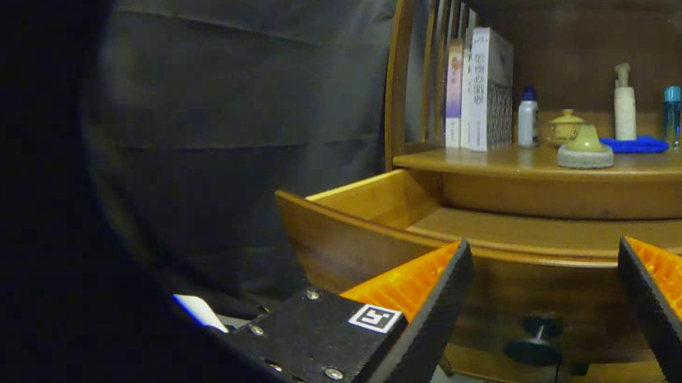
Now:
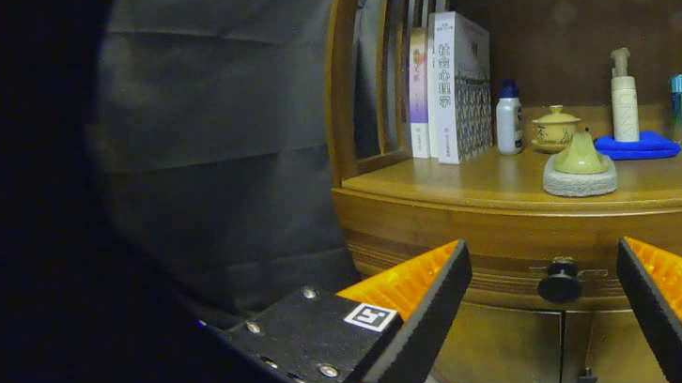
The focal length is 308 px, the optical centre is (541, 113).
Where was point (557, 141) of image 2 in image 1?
[567, 137]
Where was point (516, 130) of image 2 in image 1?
[533, 128]
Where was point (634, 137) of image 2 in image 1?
[631, 137]
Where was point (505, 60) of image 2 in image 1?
[527, 70]
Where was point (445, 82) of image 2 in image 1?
[480, 84]
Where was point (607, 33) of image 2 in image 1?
[612, 49]
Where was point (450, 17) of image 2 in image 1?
[485, 32]
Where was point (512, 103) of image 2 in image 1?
[531, 106]
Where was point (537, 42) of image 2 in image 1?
[553, 56]
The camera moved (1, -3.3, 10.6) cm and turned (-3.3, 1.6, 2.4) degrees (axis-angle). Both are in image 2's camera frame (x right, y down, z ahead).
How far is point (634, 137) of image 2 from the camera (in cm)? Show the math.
Match in image 1: (631, 137)
Lens distortion: small
Corrected for the turn = (631, 137) rotated by (3.3, -1.6, -2.4) degrees = (622, 116)
Shift in y = 116 - 137 = -21 px
Pixels from centre = 116 - 113 = 3 px
Depth = (focal length * move down - pixels from centre * move ahead) / shift = (308 * (-3.3) - 3 * 10.6) / (-21) = (-1016.4 - 31.8) / (-21) = -1048.2 / (-21) = 49.9 cm
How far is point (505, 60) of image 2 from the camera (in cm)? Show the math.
Match in image 1: (527, 70)
Lens distortion: too large to triangulate
Estimated depth ≈ 62.0 cm
